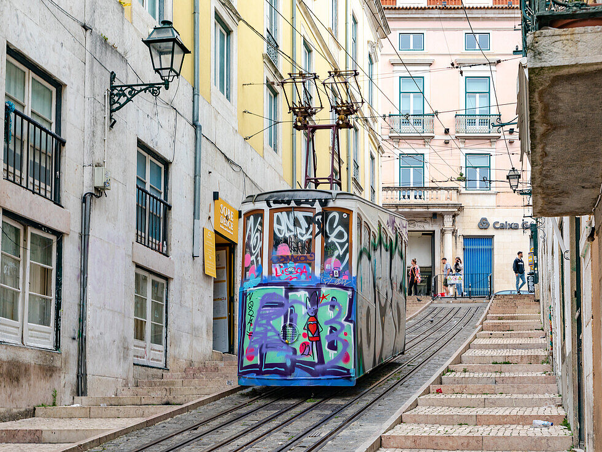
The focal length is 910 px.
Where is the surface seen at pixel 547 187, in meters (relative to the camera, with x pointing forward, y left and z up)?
(7.11, -1.93, 0.30)

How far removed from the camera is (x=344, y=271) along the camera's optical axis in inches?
569

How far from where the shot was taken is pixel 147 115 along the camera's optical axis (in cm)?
1656

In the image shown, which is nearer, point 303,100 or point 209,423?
point 209,423

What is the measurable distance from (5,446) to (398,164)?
3830cm

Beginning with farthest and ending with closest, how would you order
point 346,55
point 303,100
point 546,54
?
point 346,55 → point 303,100 → point 546,54

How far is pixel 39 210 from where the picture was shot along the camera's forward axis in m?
12.4

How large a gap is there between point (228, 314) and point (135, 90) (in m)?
8.23

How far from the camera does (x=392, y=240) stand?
17.9 metres

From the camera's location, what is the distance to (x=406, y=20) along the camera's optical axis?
158 feet

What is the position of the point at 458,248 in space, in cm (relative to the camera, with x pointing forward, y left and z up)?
(4534, -786, -114)

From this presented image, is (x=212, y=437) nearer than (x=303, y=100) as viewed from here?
Yes

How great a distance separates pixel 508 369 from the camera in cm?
1622

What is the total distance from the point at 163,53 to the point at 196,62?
5.82 metres

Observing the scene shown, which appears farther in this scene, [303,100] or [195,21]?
[303,100]

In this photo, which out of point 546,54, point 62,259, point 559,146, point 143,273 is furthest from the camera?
point 143,273

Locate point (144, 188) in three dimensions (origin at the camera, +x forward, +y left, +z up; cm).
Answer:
(1678, 289, 69)

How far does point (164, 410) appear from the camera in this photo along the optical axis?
1241cm

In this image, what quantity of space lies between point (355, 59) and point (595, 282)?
103 ft

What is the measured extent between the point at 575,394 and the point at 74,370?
6.99 m

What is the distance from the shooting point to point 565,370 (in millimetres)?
12212

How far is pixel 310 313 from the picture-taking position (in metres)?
14.4

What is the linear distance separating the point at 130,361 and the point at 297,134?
15031 mm
